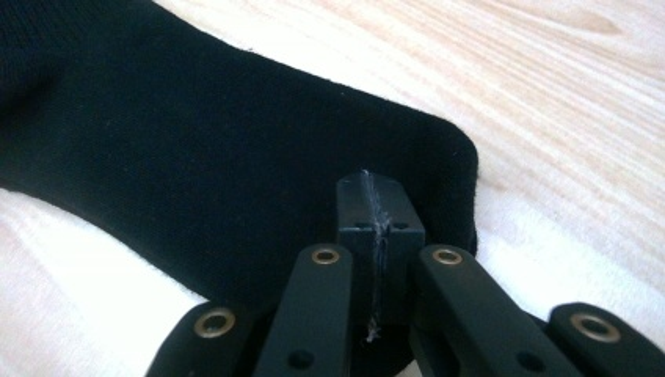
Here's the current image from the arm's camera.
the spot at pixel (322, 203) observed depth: 4in
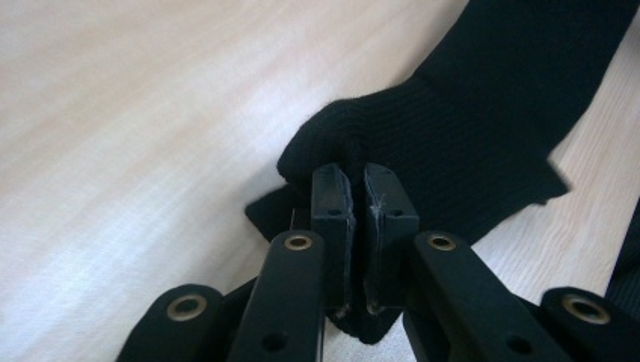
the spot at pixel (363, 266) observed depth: 4in
